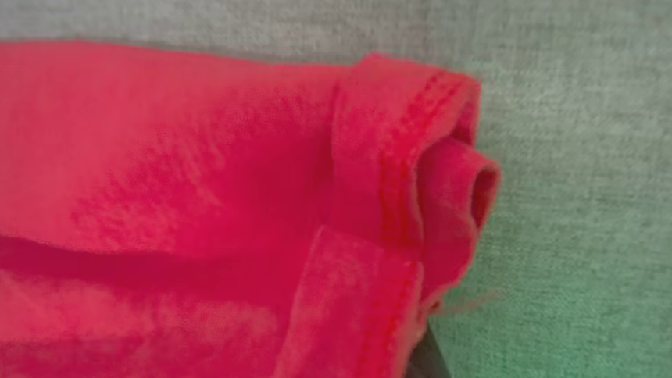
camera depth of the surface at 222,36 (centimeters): 9.5
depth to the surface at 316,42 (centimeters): 9.0
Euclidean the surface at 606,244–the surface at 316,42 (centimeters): 7.8
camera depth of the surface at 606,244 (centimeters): 7.7
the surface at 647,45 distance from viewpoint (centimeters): 7.4
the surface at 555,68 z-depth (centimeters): 7.8
